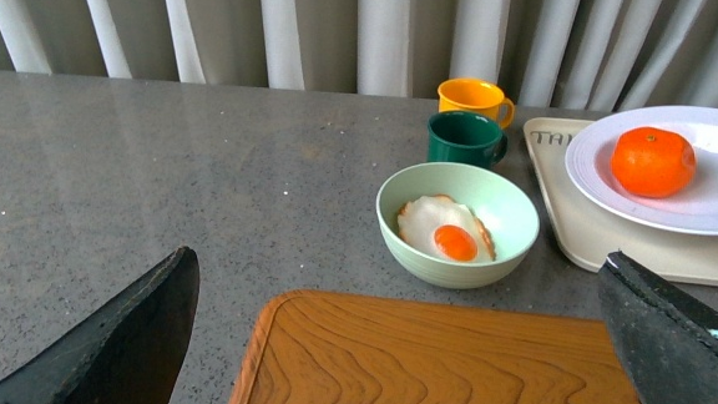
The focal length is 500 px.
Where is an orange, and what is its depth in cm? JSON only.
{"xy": [653, 160], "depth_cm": 47.6}
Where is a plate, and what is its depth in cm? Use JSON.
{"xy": [712, 206], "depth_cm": 49.4}
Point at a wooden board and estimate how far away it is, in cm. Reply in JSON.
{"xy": [345, 372], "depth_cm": 32.5}
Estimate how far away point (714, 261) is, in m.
0.434
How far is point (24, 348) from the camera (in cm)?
35.1
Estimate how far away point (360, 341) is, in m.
0.346
